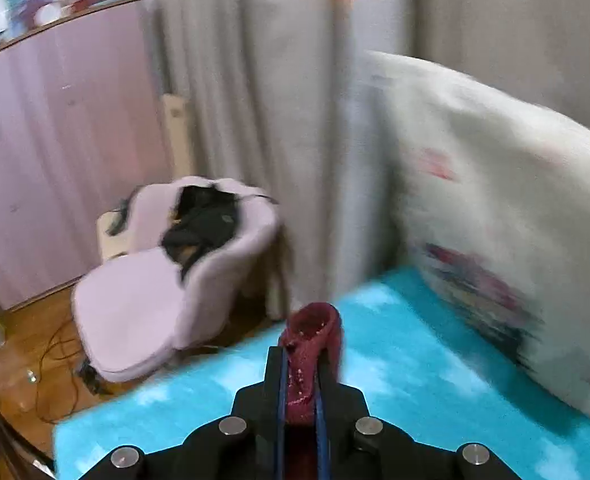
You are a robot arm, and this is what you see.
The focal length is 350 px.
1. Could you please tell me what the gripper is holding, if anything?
The gripper appears to be holding a piece of dark red fabric between its jaws.
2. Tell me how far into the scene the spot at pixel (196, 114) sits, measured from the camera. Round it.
Roughly 113 cm from the viewpoint.
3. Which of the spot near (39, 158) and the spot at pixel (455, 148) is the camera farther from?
The spot near (39, 158) is farther.
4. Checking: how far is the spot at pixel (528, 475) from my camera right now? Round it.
Estimated at 20 cm.
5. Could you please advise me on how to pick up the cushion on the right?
Grip it gently by an edge or corner and lift slowly, since it is soft and can change shape.
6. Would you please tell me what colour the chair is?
The chair is a pale pink or light mauve colour.
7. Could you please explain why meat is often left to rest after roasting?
Resting lets the juices settle back through the meat, so less is lost when it is carved.
